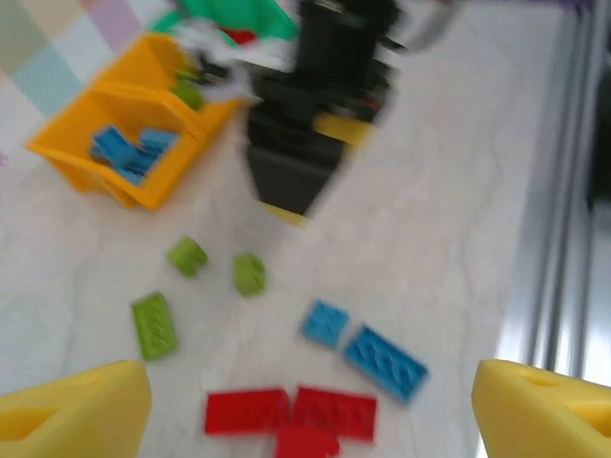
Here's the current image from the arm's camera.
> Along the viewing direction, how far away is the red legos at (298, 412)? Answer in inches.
Approximately 12.4 in
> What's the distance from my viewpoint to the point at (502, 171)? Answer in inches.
Approximately 17.0 in
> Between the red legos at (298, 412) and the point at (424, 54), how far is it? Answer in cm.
Approximately 49.1 cm
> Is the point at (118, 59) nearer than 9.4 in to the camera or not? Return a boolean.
False
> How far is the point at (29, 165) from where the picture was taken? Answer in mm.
Approximately 592 mm
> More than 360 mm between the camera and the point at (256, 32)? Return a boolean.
True
